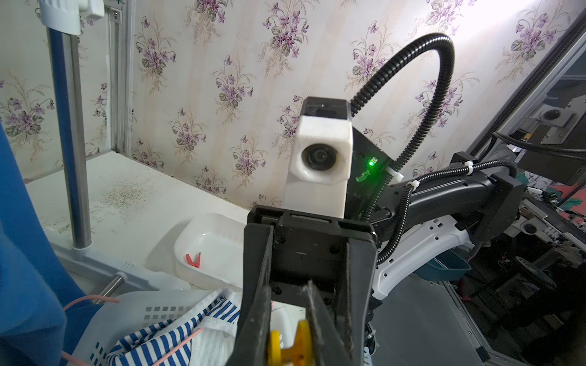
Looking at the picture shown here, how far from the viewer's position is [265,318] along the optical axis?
3.04 inches

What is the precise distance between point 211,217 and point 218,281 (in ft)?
0.559

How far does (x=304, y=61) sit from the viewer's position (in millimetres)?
565

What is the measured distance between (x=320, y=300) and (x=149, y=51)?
0.762 m

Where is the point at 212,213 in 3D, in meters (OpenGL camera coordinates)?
(-0.194, -0.079, -0.517)

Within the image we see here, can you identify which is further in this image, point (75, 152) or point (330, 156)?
point (75, 152)

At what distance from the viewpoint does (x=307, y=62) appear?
1.855 feet

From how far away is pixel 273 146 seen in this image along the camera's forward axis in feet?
2.203

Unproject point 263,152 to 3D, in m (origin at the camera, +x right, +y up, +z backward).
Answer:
(-0.087, 0.089, -0.683)

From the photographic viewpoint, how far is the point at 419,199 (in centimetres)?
28.1

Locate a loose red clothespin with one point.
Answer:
(197, 263)

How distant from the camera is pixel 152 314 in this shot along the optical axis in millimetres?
288

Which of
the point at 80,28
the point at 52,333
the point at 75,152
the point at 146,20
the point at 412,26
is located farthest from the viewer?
the point at 146,20

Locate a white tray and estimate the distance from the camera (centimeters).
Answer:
[206, 235], 52.6 centimeters

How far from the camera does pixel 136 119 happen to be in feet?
2.215

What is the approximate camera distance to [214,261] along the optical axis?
0.482 m

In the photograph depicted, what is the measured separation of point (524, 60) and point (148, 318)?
0.921 meters

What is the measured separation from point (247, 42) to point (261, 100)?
0.142 metres

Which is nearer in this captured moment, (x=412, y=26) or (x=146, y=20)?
(x=412, y=26)
